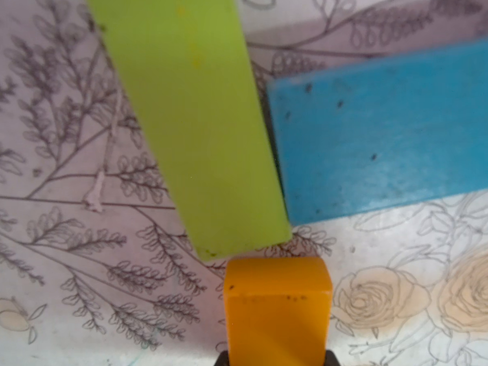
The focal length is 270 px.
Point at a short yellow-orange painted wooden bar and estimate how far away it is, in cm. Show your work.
Pixel: (278, 315)
Endpoints: (228, 346), (325, 343)
Apparent span = √((325 − 228)² + (346 − 343)²) = 97 px
True span ≈ 2.8 cm
Depth = focal length × true span ÷ apparent span = 270 × 2.8 ÷ 97 = 7.8 cm
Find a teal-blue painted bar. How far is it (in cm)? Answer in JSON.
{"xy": [469, 121], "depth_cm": 5.4}
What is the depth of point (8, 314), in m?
0.08
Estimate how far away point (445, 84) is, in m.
0.05
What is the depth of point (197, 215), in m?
0.06
